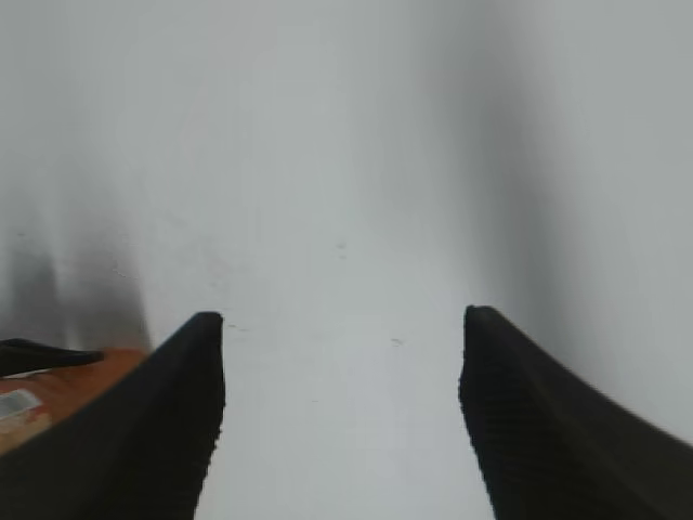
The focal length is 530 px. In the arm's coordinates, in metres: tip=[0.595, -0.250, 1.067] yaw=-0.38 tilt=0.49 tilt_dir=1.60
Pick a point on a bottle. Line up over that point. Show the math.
Bottle: at (54, 395)
Spot straight below the gripper: (415, 280)
Error right in the image ≈ -0.222 m
Error up in the image ≈ -0.067 m
Image right, in the arm's axes = (cos(yaw), sin(yaw)) = (cos(-0.38), sin(-0.38)) = (0.929, -0.371)
Image up, in the arm's axes = (-sin(yaw), cos(yaw)) = (0.371, 0.929)
Move = error right × image right + error up × image up = -0.222 × (0.929, -0.371) + (-0.067) × (0.371, 0.929) = (-0.231, 0.020) m
Target = tip + move = (0.595, -0.250) + (-0.231, 0.020) = (0.364, -0.230) m
Length of the move = √((-0.231)² + 0.020²) = 0.232 m
Already lined up (within 0.02 m)? 0.232 ≥ 0.02, so no
